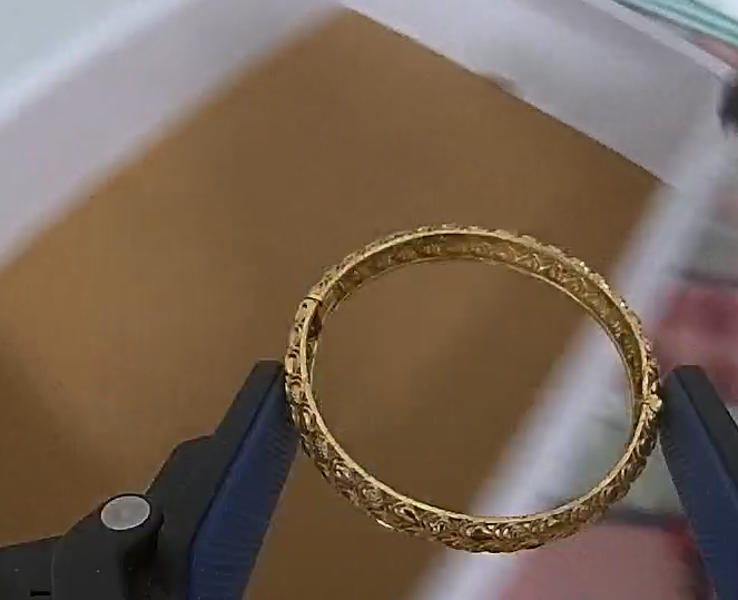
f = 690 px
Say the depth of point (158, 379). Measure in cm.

34.3 cm.

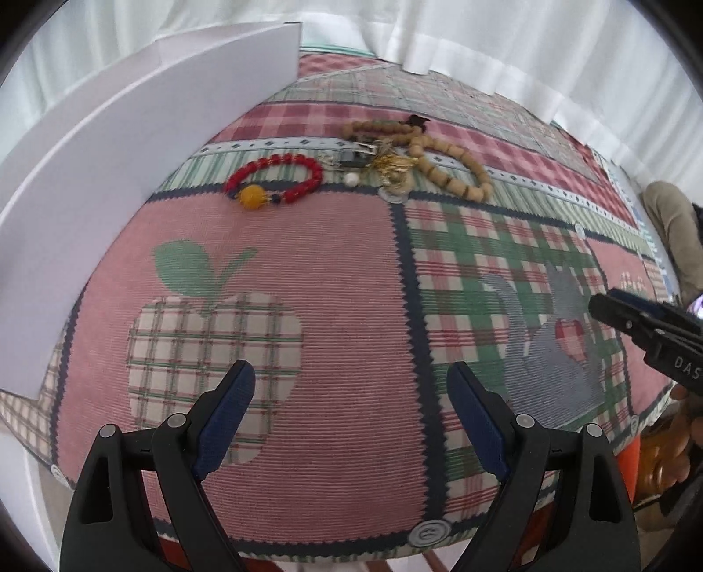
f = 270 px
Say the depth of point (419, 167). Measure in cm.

22.0 cm.

